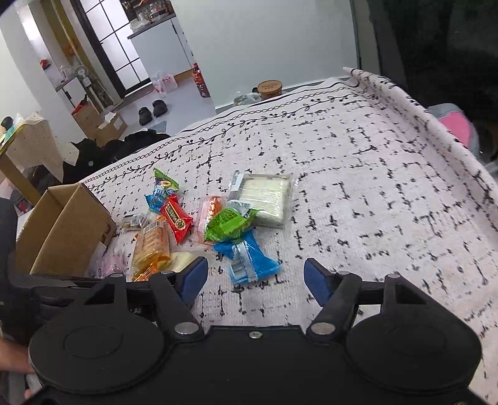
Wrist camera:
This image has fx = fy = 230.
Q: how wide would u say the green foil snack packet at pixel (230, 222) is
A: 3.0 centimeters B: 4.2 centimeters C: 5.9 centimeters D: 8.3 centimeters
A: A: 3.0 centimeters
Q: Where along the depth axis is the cardboard box at pixel (64, 228), counting from the camera?
A: 34.9 centimeters B: 81.6 centimeters C: 22.9 centimeters D: 53.4 centimeters
A: C: 22.9 centimeters
Q: How long would a straight line from the cardboard box at pixel (64, 228) to the green foil snack packet at pixel (230, 222) be?
A: 23.0 centimeters B: 12.0 centimeters C: 44.4 centimeters D: 6.2 centimeters
A: A: 23.0 centimeters
Q: how far away is the green foil snack packet at pixel (230, 222) from the camera in this shot
A: 50.3 centimeters B: 78.3 centimeters C: 32.3 centimeters D: 20.7 centimeters
A: D: 20.7 centimeters
